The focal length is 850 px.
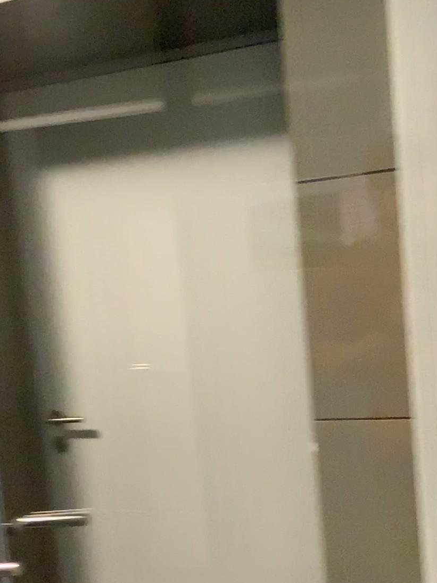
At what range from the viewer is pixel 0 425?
2587 mm

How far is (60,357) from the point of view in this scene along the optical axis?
2588 millimetres

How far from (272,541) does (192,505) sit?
0.85 ft

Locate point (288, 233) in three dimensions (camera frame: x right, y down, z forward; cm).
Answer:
(19, -15, 234)

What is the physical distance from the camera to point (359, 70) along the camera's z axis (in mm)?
1766

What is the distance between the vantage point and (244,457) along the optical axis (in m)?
2.41

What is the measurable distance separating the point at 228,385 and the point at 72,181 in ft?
2.48

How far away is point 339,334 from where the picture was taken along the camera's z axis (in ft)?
5.99

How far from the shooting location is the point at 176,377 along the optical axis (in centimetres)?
246

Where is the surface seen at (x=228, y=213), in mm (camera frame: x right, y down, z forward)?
(26, -213, 2387)

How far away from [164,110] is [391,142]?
3.69 ft

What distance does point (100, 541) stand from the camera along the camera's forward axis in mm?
2589

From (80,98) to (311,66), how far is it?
3.10 ft

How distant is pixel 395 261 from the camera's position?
1.73 meters

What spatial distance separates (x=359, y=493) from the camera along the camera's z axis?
179 centimetres

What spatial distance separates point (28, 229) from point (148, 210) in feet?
1.31

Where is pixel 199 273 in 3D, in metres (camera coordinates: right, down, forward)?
(-0.05, -0.05, 2.42)
